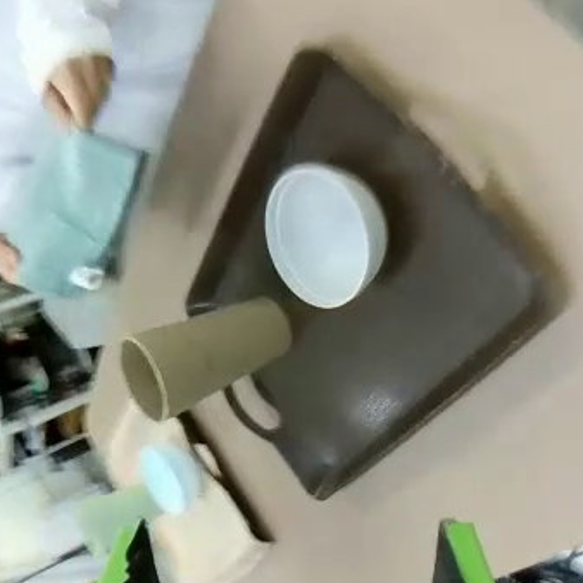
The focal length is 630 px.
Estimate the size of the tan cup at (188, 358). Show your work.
Real size: about 17.0 cm
Edge pixels: (130, 388), (282, 311)
Size in the image = sqrt((282 - 130)^2 + (388 - 311)^2) = 170 px
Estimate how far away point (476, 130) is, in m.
0.40
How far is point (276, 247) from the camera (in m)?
0.53
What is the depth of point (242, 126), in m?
0.59
